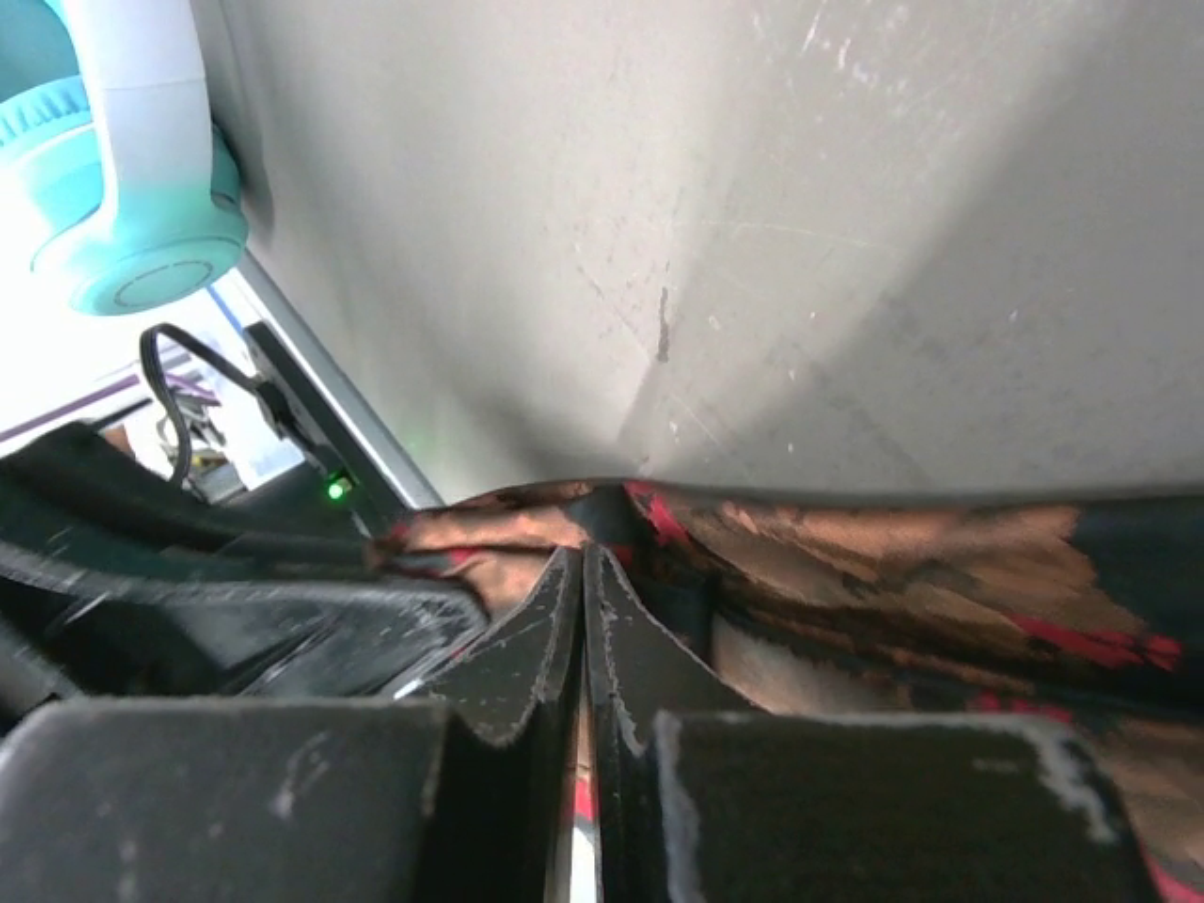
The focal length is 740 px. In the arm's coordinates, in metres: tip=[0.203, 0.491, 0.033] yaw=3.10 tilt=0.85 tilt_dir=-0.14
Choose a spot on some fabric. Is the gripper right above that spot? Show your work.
Fabric: at (1060, 612)
Going straight down, the gripper lands at: (618, 533)
Error right in the image: about 0.070 m
Error up in the image: about 0.051 m (measured parallel to the ground, though from here the point appears below the landing spot)
Image right, in the arm's axes = (cos(yaw), sin(yaw)) = (cos(3.10), sin(3.10)) = (-0.999, 0.042)
Image up, in the arm's axes = (-sin(yaw), cos(yaw)) = (-0.042, -0.999)
Move = error right * image right + error up * image up = 0.070 * (-0.999, 0.042) + 0.051 * (-0.042, -0.999) = (-0.072, -0.048) m
Goal = tip + move = (0.203, 0.491) + (-0.072, -0.048) = (0.131, 0.443) m
Length of the move = sqrt((-0.072)^2 + (-0.048)^2) = 0.087 m
Lined up (within 0.02 m)? 0.087 >= 0.02, so no
